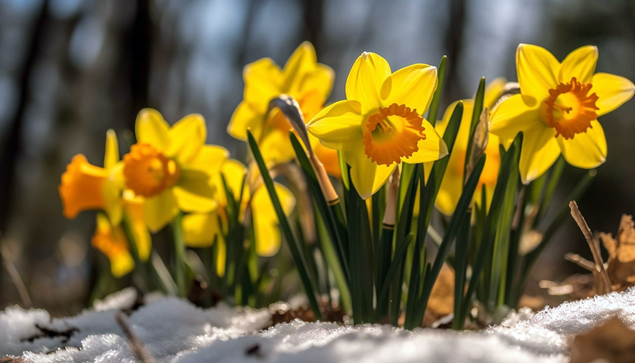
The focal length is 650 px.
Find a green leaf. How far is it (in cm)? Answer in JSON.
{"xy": [287, 228], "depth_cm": 40.2}
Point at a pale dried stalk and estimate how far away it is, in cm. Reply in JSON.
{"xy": [593, 248], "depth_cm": 37.0}
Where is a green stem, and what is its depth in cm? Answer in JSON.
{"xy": [180, 255], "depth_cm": 50.2}
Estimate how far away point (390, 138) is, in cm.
36.1
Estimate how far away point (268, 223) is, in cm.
54.4
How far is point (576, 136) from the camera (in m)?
0.40
